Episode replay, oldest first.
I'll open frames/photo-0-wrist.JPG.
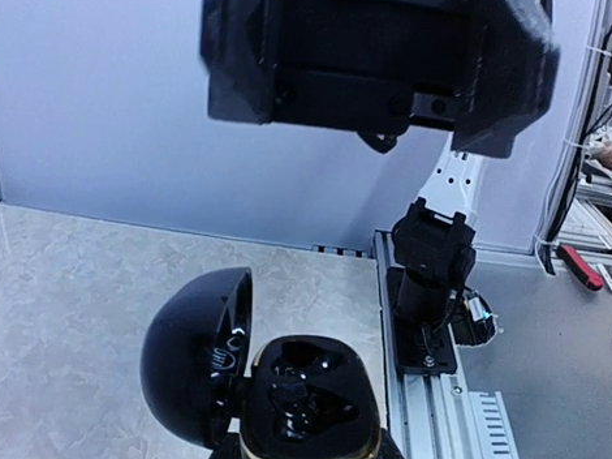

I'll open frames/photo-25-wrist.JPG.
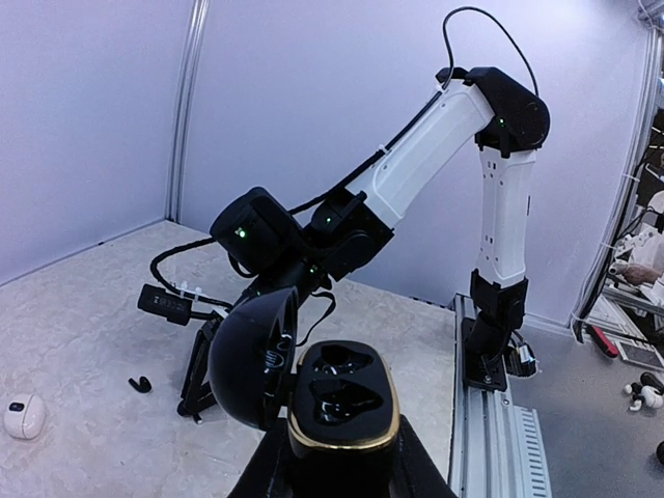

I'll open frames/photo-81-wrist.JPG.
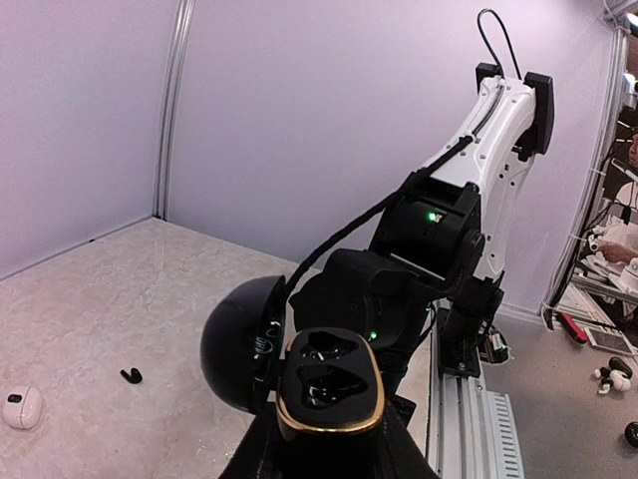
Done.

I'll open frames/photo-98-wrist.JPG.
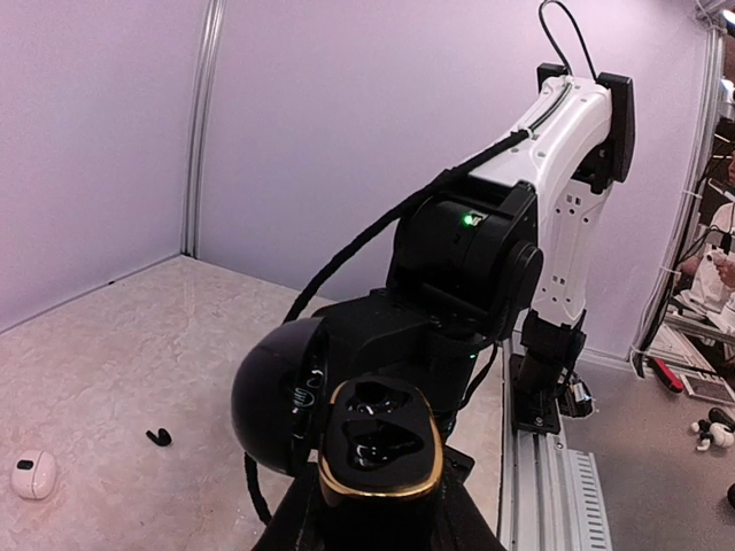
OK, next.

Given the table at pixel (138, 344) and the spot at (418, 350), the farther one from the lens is the table at pixel (138, 344).
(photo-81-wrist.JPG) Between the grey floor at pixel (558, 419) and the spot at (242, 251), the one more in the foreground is the grey floor at pixel (558, 419).
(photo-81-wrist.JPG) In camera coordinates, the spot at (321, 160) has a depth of 762 mm.
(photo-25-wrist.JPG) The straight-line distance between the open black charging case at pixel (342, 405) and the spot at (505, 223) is 434 mm.
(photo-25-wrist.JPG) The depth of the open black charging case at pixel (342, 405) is 71 mm.
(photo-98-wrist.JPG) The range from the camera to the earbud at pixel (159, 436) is 358 mm.
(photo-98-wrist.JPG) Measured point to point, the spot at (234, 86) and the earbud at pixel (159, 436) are 717 mm apart.
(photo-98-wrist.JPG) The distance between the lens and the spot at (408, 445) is 71 mm.
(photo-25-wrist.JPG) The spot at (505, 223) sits 438 mm from the camera.
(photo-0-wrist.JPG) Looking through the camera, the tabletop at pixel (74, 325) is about 475 mm away.
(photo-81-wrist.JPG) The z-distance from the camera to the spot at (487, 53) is 596 mm.
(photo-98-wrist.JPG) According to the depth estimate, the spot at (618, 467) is 417 mm from the camera.
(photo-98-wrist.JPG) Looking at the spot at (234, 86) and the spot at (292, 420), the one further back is the spot at (234, 86).
